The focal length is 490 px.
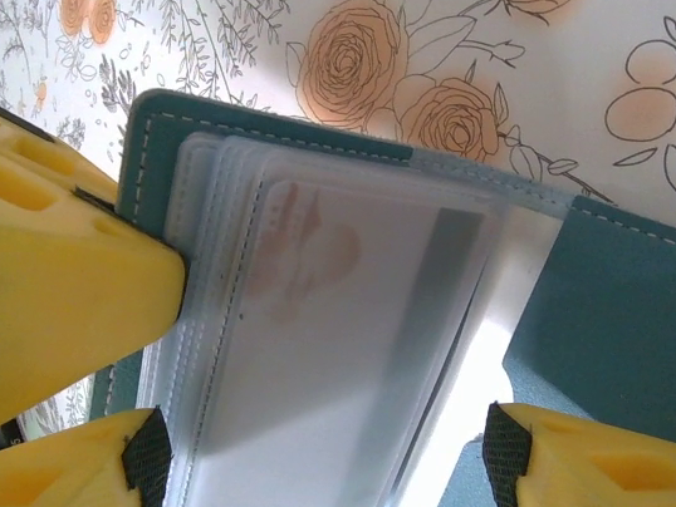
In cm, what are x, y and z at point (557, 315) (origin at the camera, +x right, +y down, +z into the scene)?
(4.7, 1.3, 10.7)

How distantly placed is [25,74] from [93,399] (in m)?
0.322

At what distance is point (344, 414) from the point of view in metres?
0.112

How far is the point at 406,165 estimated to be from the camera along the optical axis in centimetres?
10.1

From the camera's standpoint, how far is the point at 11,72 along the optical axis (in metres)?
0.339

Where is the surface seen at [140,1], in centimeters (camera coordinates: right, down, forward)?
(-9.3, -11.8, 22.3)

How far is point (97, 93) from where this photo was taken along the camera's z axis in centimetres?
25.4

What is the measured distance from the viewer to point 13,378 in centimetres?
6.4

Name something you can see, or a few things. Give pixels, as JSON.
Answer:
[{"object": "clear sleeves", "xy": [216, 355]}]

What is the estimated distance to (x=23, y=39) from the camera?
0.324m

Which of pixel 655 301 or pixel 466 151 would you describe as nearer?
pixel 655 301

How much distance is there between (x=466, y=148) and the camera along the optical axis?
12.4cm

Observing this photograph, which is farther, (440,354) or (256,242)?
(440,354)

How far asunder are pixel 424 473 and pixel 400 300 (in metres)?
0.058

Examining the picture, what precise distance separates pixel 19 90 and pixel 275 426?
0.344 meters

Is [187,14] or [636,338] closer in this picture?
[636,338]

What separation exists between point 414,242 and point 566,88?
1.97 inches

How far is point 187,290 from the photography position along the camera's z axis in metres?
0.085
